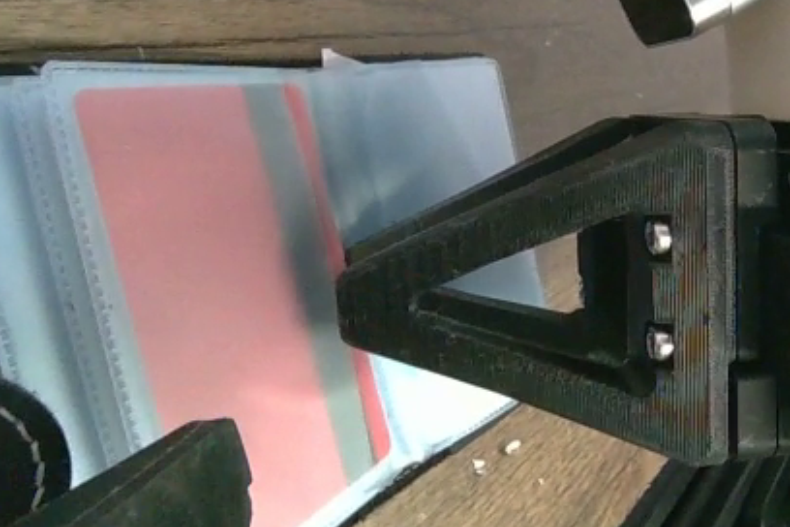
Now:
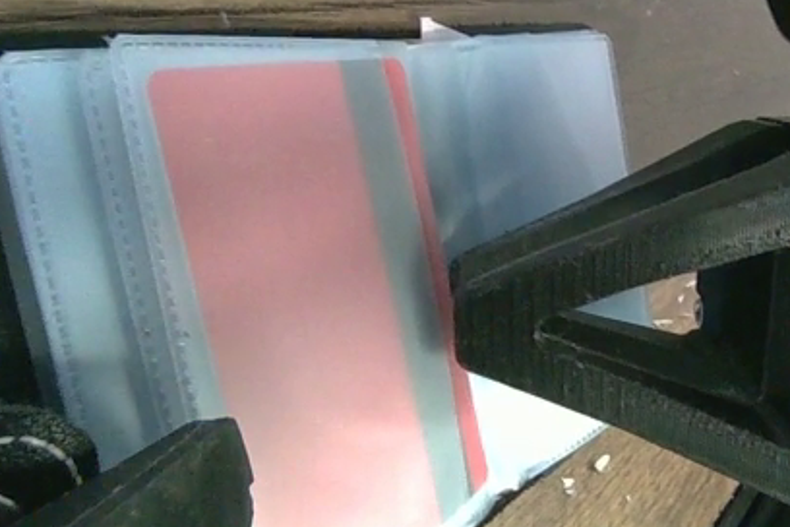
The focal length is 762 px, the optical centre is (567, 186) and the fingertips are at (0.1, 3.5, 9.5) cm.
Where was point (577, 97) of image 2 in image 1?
[469, 116]
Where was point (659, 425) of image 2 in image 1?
[525, 384]
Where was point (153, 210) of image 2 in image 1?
[79, 207]
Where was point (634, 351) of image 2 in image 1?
[508, 324]
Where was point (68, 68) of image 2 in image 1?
[1, 92]
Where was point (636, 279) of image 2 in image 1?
[495, 254]
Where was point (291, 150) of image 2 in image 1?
[200, 159]
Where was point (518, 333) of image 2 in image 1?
[394, 308]
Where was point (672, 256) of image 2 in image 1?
[525, 230]
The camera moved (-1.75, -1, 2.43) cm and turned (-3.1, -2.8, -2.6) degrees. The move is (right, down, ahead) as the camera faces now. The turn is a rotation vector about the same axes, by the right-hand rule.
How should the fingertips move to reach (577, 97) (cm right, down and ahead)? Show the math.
Same point in image 1: (469, 116)
Lens distortion: small
Without the rotation = (469, 116) rotated by (3.1, 2.8, 2.6) degrees = (510, 71)
Disparity in x = 510 - 577 = -67 px
Pixels from centre = 510 - 567 = -57 px
Depth = (focal length * move right - pixels from centre * move ahead) / disparity = (762 * (-1.75) - (-57) * 2.43) / (-67) = (-1333.5 - (-138.51)) / (-67) = -1194.99 / (-67) = 17.8 cm
Right of the camera = (x - centre x) * depth / focal length = (577 - 567) * 17.8 / 762 = 0.2 cm
Down from the camera = (y - centre y) * depth / focal length = (97 - 186) * 17.8 / 762 = -2.1 cm
From the fingertips = (right, down, depth) - fingertips = (0.2, -2.1, 17.8) - (0.1, 3.5, 9.5) = (0.1, -5.6, 8.3) cm
Would the fingertips close on that exact spot? no
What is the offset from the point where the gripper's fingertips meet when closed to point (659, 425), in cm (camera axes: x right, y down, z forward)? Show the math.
Same point in image 1: (525, 384)
Lens distortion: small
Without the rotation = (525, 384) rotated by (3.1, 2.8, 2.6) degrees = (555, 339)
Disparity in x = 555 - 659 = -104 px
Pixels from centre = 555 - 567 = -12 px
Depth = (focal length * move right - pixels from centre * move ahead) / disparity = (762 * (-1.75) - (-12) * 2.43) / (-104) = (-1333.5 - (-29.16)) / (-104) = -1304.34 / (-104) = 12.5 cm
Right of the camera = (x - centre x) * depth / focal length = (659 - 567) * 12.5 / 762 = 1.5 cm
Down from the camera = (y - centre y) * depth / focal length = (425 - 186) * 12.5 / 762 = 3.9 cm
From the fingertips = (right, down, depth) - fingertips = (1.5, 3.9, 12.5) - (0.1, 3.5, 9.5) = (1.4, 0.4, 3.0) cm
Would the fingertips close on that exact spot? no
